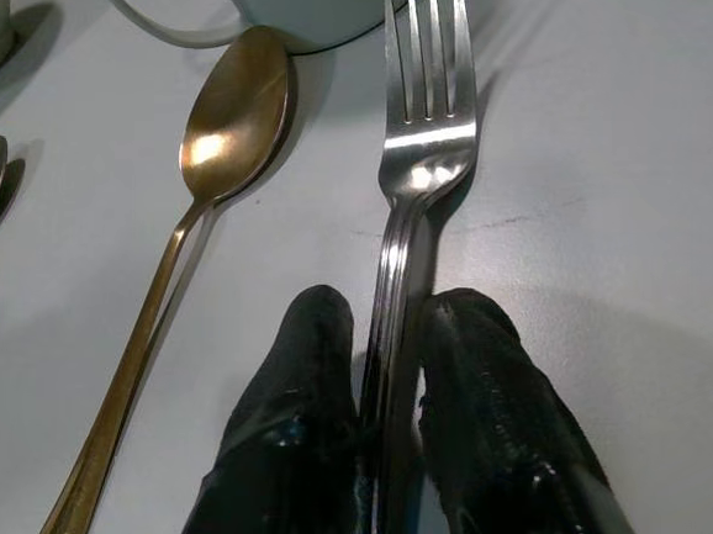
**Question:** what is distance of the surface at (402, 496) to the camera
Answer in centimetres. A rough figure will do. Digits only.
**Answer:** 9

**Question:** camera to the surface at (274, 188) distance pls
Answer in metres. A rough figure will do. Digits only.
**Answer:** 0.15

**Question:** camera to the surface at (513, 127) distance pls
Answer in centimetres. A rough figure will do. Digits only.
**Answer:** 13

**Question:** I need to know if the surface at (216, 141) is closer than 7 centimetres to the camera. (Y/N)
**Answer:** N

